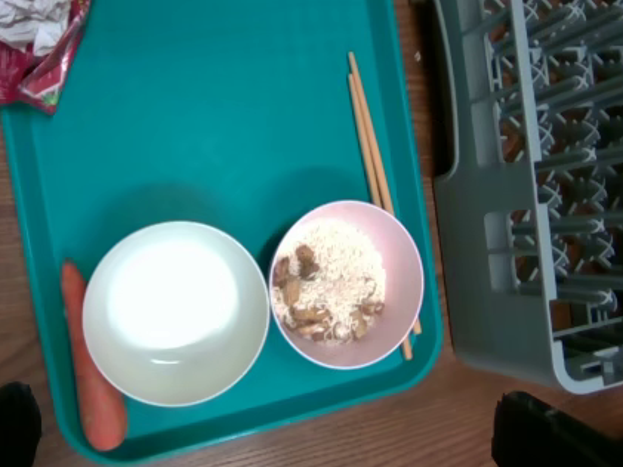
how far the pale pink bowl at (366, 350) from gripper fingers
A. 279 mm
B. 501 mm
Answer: A. 279 mm
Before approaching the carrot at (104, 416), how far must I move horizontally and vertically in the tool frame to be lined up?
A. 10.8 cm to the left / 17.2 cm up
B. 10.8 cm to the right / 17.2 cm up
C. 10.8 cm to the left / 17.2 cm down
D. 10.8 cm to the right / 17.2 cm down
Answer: C. 10.8 cm to the left / 17.2 cm down
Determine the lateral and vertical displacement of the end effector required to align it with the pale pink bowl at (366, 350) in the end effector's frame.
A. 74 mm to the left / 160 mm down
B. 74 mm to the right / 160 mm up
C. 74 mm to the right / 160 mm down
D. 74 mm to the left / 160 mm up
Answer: C. 74 mm to the right / 160 mm down
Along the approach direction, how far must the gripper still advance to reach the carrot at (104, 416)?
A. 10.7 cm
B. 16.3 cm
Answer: B. 16.3 cm
